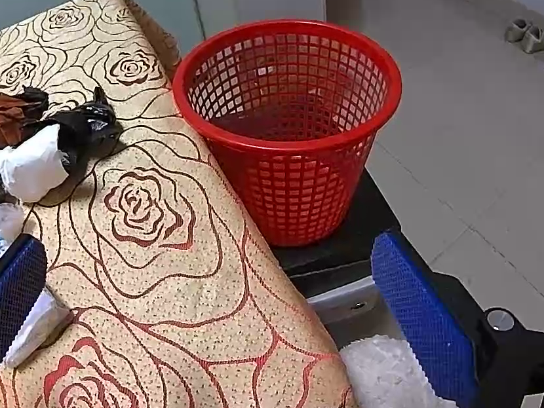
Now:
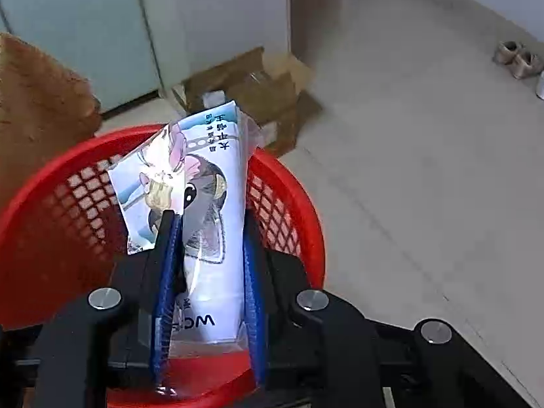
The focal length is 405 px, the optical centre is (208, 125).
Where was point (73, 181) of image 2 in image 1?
[220, 55]
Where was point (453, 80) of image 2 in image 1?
[470, 56]
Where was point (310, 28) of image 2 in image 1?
[338, 18]
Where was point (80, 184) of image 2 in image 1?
[222, 59]
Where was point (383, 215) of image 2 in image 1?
[418, 168]
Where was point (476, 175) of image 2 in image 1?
[497, 133]
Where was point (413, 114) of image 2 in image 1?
[437, 85]
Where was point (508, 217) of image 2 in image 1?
[528, 168]
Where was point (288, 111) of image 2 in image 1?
hidden
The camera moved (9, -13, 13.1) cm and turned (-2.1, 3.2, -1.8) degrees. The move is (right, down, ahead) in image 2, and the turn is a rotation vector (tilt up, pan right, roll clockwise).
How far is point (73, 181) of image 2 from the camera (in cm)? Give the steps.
Same point in image 1: (220, 55)
Lens distortion: too large to triangulate
Depth by eye ≈ 28.6 cm
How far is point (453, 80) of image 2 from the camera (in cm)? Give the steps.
Same point in image 1: (470, 56)
Lens distortion: too large to triangulate
Depth by eye ≈ 127.9 cm
